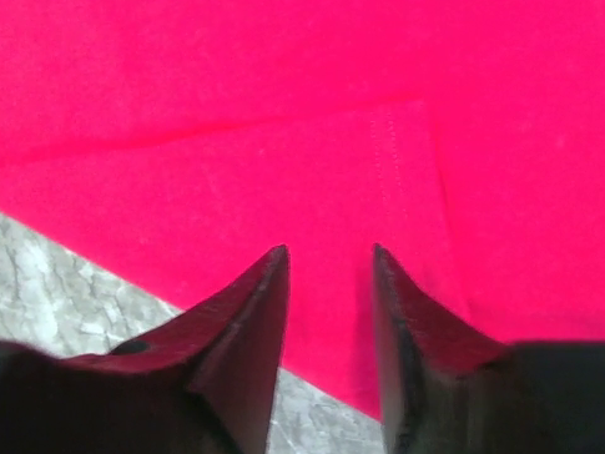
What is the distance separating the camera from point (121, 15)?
0.190 m

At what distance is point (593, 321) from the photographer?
0.198 m

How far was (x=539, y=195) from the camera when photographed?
18.6 cm

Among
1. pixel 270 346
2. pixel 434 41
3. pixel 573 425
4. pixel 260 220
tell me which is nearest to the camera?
pixel 573 425

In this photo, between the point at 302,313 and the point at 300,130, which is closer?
the point at 300,130

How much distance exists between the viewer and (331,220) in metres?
0.200

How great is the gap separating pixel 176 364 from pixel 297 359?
0.530 feet

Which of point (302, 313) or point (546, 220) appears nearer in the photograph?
point (546, 220)

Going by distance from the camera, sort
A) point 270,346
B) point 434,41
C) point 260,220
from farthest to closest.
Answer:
point 260,220 → point 434,41 → point 270,346

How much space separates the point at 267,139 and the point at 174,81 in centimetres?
4.3

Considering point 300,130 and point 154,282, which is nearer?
point 300,130

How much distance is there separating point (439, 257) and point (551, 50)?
0.090 metres

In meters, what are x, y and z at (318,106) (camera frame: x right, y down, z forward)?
(0.006, -0.047, 0.188)

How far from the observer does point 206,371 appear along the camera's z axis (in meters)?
0.066

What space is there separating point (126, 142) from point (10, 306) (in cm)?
10.2

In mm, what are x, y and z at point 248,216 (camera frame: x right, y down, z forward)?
(-21, -5, 203)

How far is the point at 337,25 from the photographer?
7.04 inches

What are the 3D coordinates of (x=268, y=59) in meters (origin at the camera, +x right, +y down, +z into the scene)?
(-0.013, -0.064, 0.186)

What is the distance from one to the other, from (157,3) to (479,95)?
0.418 ft

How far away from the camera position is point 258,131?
7.62 inches

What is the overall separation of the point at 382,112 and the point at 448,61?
1.23 inches

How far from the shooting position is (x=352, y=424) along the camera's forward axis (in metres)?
0.234

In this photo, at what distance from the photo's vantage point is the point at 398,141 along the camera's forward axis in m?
0.188
